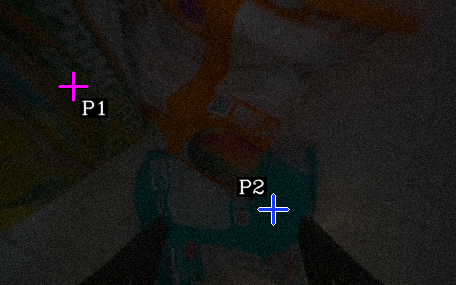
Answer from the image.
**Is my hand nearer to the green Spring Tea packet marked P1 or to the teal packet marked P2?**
teal packet

